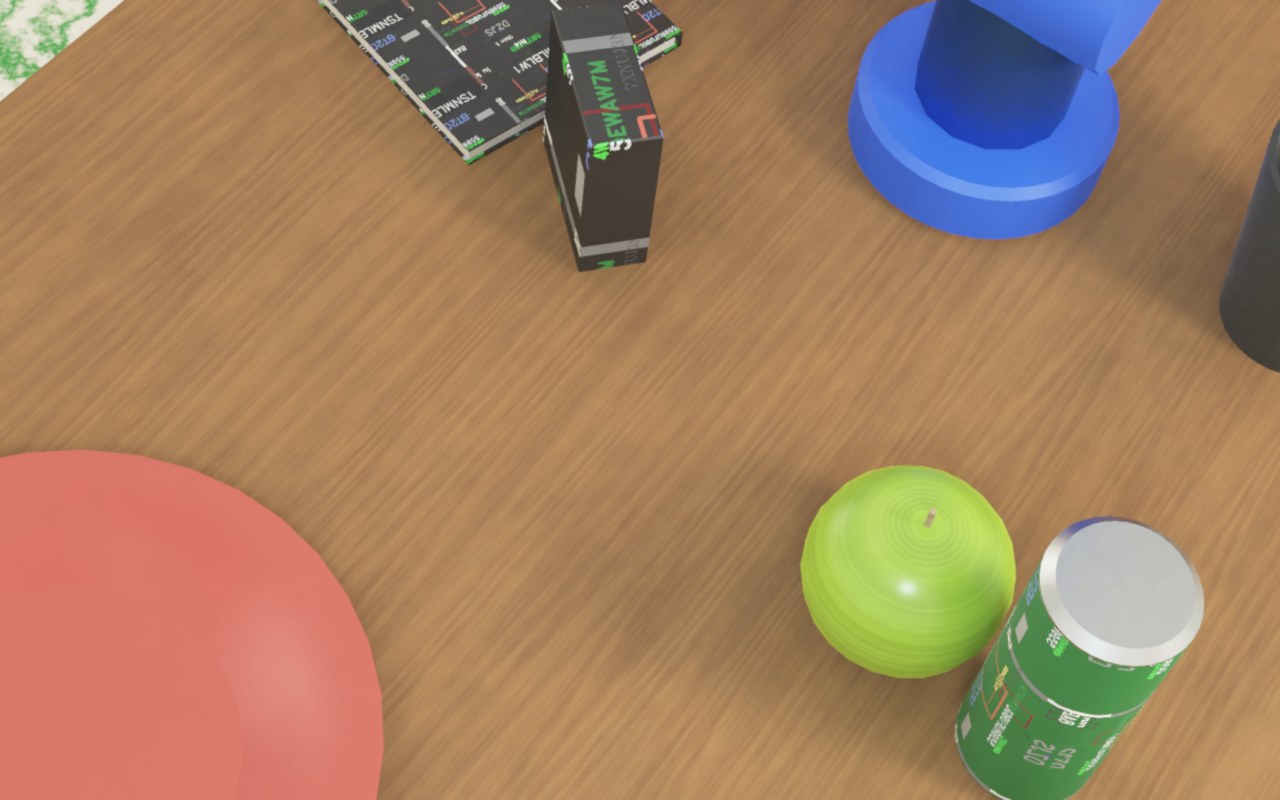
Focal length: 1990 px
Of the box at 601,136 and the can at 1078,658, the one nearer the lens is the can.
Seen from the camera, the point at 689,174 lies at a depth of 87 centimeters.
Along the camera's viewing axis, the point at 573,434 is 80 centimeters out.
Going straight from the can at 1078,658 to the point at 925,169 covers 28 centimeters.
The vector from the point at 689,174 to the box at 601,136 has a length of 11 centimeters.
